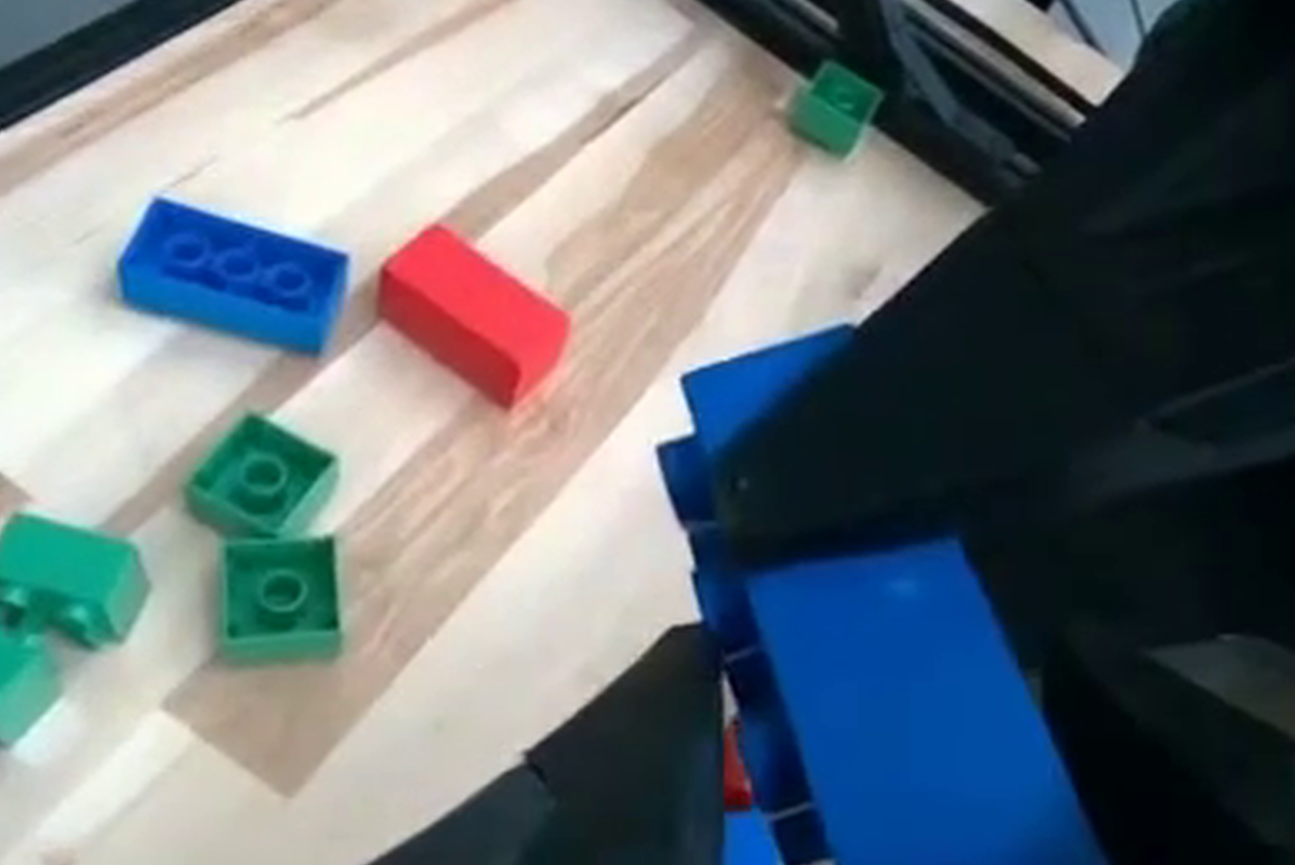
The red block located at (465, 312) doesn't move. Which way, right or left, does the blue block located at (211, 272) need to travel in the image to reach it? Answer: Right.
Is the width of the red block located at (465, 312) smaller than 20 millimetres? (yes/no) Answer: No.
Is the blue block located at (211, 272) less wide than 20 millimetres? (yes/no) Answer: No.
